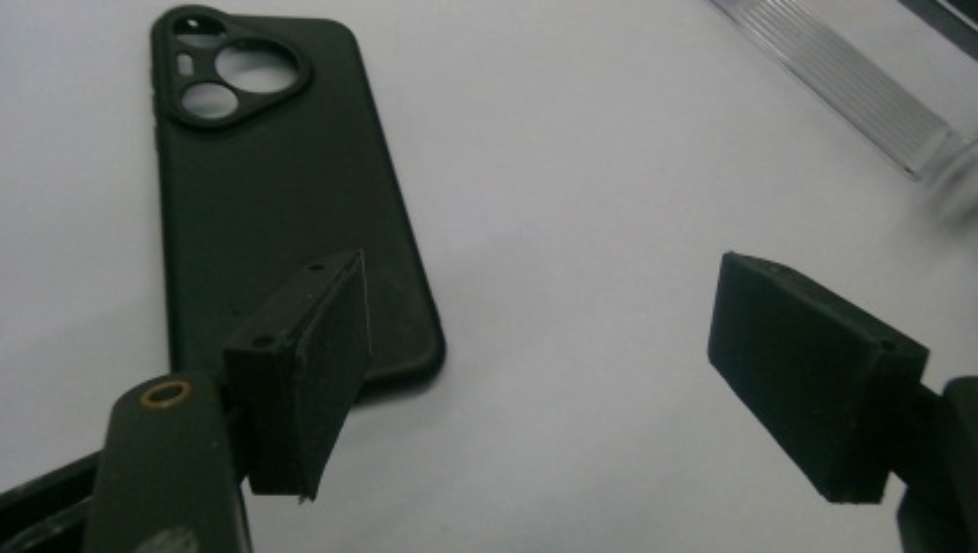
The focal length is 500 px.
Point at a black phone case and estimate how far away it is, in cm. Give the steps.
Location: (280, 194)
Edges: (161, 208), (400, 193)
Size in the image = √((400 − 161)² + (208 − 193)²) = 239 px
Physical size ≈ 7.6 cm
Depth = focal length × physical size / size in the image = 500 × 7.6 / 239 = 15.9 cm
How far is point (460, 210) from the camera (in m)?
0.20
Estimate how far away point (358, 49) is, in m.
0.22
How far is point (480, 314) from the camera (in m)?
0.18
